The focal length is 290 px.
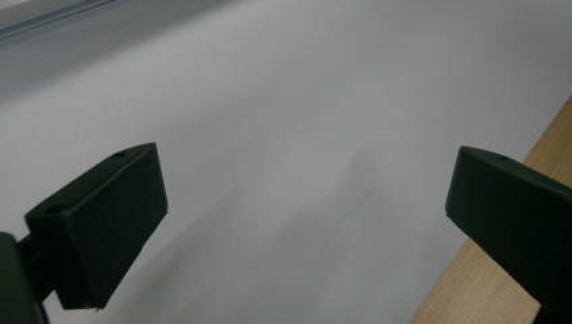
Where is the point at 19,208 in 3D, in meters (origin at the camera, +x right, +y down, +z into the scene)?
(-0.104, 0.019, 0.114)

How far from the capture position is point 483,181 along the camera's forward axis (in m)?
0.075

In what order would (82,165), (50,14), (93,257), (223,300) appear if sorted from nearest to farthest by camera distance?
(93,257) → (223,300) → (82,165) → (50,14)

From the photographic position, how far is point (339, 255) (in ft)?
0.388

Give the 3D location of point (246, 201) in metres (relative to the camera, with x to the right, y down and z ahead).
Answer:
(-0.017, 0.017, 0.126)

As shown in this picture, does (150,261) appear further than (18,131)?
No

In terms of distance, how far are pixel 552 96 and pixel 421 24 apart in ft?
0.315

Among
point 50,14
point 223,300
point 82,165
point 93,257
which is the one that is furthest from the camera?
point 50,14

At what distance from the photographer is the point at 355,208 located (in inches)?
5.12

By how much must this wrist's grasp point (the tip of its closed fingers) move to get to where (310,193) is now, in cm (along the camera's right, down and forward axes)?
(0.1, 0.8, 1.9)

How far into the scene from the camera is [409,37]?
0.660 feet

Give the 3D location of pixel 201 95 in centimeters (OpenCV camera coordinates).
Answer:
(-4.4, -3.5, 15.4)

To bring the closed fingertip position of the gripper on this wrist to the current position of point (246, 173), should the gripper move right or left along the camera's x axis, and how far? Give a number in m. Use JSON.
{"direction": "left", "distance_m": 0.028}

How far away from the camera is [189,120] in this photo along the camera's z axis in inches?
5.71

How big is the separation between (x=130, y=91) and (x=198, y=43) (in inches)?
1.99

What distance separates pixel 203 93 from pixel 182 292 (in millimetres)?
97

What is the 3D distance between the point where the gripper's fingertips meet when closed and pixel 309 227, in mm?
24

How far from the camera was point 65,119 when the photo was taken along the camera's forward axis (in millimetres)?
137

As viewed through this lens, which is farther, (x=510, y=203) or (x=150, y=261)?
(x=150, y=261)

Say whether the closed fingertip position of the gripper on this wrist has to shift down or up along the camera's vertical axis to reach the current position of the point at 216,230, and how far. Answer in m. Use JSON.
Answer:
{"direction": "down", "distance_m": 0.021}

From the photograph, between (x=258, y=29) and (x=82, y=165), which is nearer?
(x=82, y=165)

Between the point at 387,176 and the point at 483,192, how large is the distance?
0.214 ft

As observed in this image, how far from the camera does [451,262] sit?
123 mm

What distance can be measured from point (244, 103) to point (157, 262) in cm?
8.7

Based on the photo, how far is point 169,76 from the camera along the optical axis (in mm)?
158

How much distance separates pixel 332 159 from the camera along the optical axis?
0.142 meters

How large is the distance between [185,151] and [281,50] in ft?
0.291
